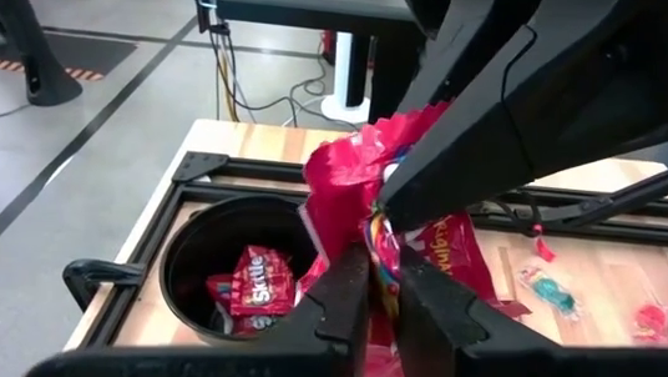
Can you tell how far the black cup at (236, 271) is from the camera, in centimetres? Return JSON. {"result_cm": 39.1}
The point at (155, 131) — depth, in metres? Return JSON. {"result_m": 2.008}
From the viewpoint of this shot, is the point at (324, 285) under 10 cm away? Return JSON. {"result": true}
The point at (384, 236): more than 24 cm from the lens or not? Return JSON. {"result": false}
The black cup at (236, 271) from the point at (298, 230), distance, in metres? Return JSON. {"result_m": 0.072}
